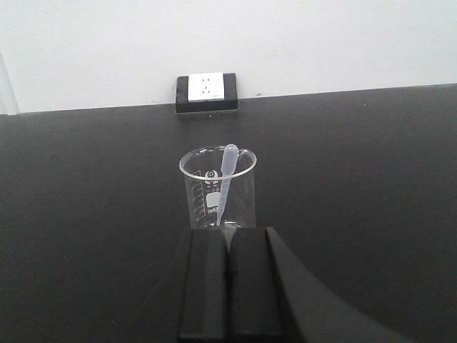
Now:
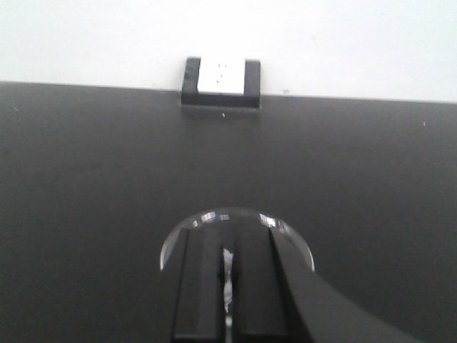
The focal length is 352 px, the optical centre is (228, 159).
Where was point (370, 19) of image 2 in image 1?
[315, 31]
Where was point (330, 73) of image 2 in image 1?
[291, 76]
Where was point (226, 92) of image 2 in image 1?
[210, 99]
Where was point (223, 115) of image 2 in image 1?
[210, 116]
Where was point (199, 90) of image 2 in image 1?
[189, 100]
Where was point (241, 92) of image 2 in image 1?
[222, 97]
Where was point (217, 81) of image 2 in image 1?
[203, 92]
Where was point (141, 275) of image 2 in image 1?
[166, 207]
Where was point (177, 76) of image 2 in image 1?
[170, 92]
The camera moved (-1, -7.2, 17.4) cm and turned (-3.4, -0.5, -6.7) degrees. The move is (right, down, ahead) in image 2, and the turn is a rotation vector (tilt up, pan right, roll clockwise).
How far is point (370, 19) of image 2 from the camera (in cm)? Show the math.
Match in image 1: (315, 31)
Lens distortion: small
Corrected for the turn = (315, 31) rotated by (3.4, 0.5, 6.7) degrees = (336, 18)
Parallax in x = 336 − 370 = -34 px
Pixels from centre = 336 − 228 = 108 px
Depth = (focal length × move right − pixels from centre × move ahead) / parallax = (352 × (-1) − 108 × 17.4) / (-34) = (-352 − 1879.2) / (-34) = -2231.2 / (-34) = 65.6 cm
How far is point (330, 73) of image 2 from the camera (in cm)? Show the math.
Match in image 1: (291, 76)
Lens distortion: small
Corrected for the turn = (291, 76) rotated by (3.4, 0.5, 6.7) degrees = (306, 62)
Parallax in x = 306 − 330 = -24 px
Pixels from centre = 306 − 228 = 78 px
Depth = (focal length × move right − pixels from centre × move ahead) / parallax = (352 × (-1) − 78 × 17.4) / (-24) = (-352 − 1357.2) / (-24) = -1709.2 / (-24) = 71.2 cm
